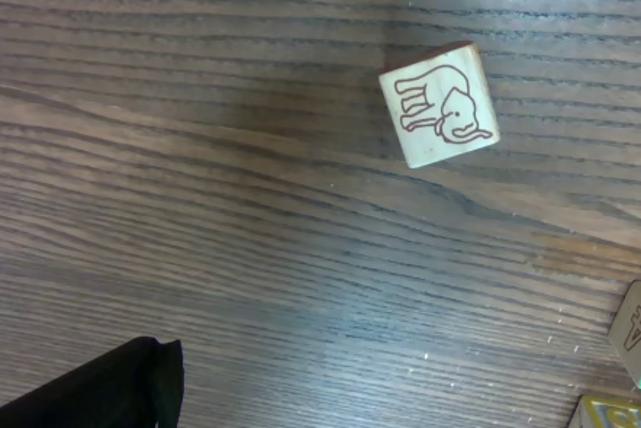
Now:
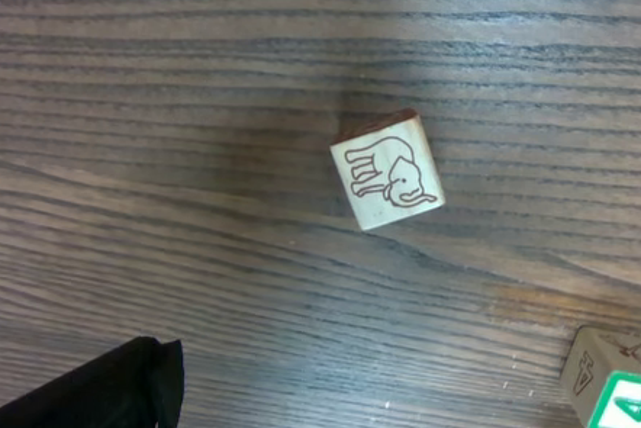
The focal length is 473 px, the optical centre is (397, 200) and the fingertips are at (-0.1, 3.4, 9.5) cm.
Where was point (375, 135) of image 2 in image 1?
[429, 63]
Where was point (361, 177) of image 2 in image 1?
[412, 110]
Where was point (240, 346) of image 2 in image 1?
[278, 292]
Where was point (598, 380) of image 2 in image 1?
out of view
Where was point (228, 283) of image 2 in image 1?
[266, 227]
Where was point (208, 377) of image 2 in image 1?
[246, 323]
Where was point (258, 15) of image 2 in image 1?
out of view
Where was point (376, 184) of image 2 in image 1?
[427, 118]
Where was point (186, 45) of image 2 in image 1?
out of view
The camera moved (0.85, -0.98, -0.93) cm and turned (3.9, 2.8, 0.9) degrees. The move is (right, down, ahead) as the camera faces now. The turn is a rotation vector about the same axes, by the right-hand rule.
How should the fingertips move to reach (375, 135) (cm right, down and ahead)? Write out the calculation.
Match in image 1: (429, 63)
Lens distortion: small
Without the rotation = (429, 63) rotated by (-3.9, -2.8, -0.9) degrees = (404, 97)
Parallax in y = 97 - 135 = -38 px
Pixels from centre = 97 - 200 = -103 px
Depth = (focal length * move down - pixels from centre * move ahead) / parallax = (473 * (-0.98) - (-103) * (-0.93)) / (-38) = (-463.54 - 95.79) / (-38) = -559.33 / (-38) = 14.7 cm
Right of the camera = (x - centre x) * depth / focal length = (375 - 397) * 14.7 / 473 = -0.7 cm
Down from the camera = (y - centre y) * depth / focal length = (135 - 200) * 14.7 / 473 = -2.0 cm
Offset = (right, down, depth) - fingertips = (-0.7, -2.0, 14.7) - (-0.1, 3.4, 9.5) = (-0.6, -5.4, 5.2) cm
Is that point where the fingertips would close? no
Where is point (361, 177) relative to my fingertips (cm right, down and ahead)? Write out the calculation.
Match in image 1: (412, 110)
Lens distortion: small
Without the rotation = (412, 110) rotated by (-3.9, -2.8, -0.9) degrees = (388, 143)
Parallax in y = 143 - 177 = -34 px
Pixels from centre = 143 - 200 = -57 px
Depth = (focal length * move down - pixels from centre * move ahead) / parallax = (473 * (-0.98) - (-57) * (-0.93)) / (-34) = (-463.54 - 53.01) / (-34) = -516.55 / (-34) = 15.2 cm
Right of the camera = (x - centre x) * depth / focal length = (361 - 397) * 15.2 / 473 = -1.2 cm
Down from the camera = (y - centre y) * depth / focal length = (177 - 200) * 15.2 / 473 = -0.7 cm
Offset = (right, down, depth) - fingertips = (-1.2, -0.7, 15.2) - (-0.1, 3.4, 9.5) = (-1.1, -4.1, 5.7) cm
Is that point where the fingertips would close? no
